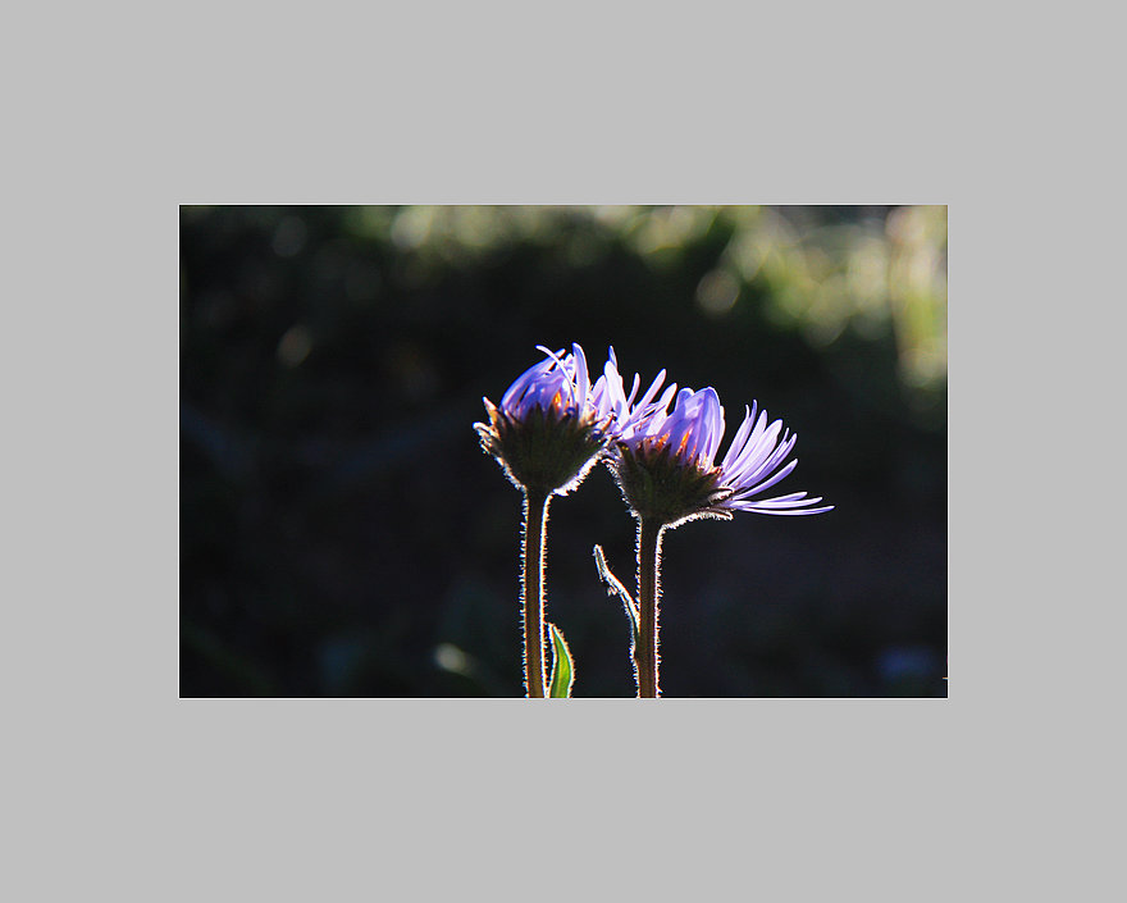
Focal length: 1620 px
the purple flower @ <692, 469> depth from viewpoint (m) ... 0.23
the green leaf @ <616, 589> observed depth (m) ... 0.23
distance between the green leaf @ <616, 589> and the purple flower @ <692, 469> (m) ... 0.02
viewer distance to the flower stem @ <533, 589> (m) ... 0.22
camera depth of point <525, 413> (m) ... 0.23
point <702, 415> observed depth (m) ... 0.23
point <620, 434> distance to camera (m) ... 0.23
